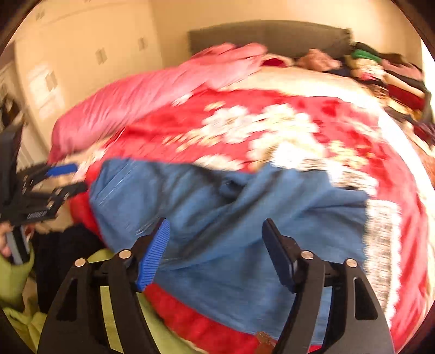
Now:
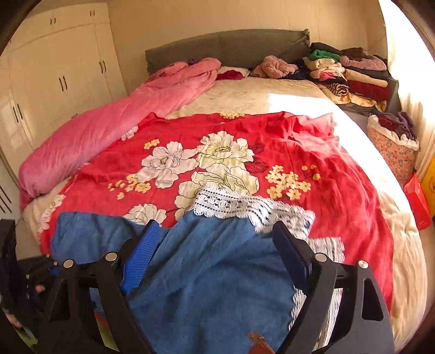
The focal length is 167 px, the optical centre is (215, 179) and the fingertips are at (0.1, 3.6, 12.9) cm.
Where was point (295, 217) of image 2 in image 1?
[362, 178]
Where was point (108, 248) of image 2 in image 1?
[171, 195]
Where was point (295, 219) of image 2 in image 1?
[362, 180]
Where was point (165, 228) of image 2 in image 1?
[247, 174]
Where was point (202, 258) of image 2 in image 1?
[291, 202]
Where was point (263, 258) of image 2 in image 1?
[340, 208]
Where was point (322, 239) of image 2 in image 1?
[384, 200]
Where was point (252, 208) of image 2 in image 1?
[328, 165]
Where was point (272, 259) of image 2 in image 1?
[347, 210]
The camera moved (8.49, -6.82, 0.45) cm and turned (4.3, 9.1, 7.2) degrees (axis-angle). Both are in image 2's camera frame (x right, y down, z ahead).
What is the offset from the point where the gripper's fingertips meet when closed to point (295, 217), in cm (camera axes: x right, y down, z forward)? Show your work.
Match in image 1: (362, 178)
Lens distortion: too large to triangulate
Depth ~ 22.6 cm
Right of the camera ~ 11.9 cm
Down from the camera ~ 5.7 cm
Offset = (right, down, depth) - fingertips = (11.9, 5.7, 22.6) - (0.1, 3.6, 12.9) = (11.8, 2.1, 9.7) cm
Between the fingers? no
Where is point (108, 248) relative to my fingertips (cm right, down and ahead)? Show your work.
Match in image 1: (171, 195)
Lens distortion: too large to triangulate
Depth ~ 22.5 cm
Right of the camera ~ -18.4 cm
Down from the camera ~ 11.9 cm
Offset = (right, down, depth) - fingertips = (-18.4, 11.9, 22.5) - (0.1, 3.6, 12.9) = (-18.5, 8.3, 9.6) cm
Between the fingers? no
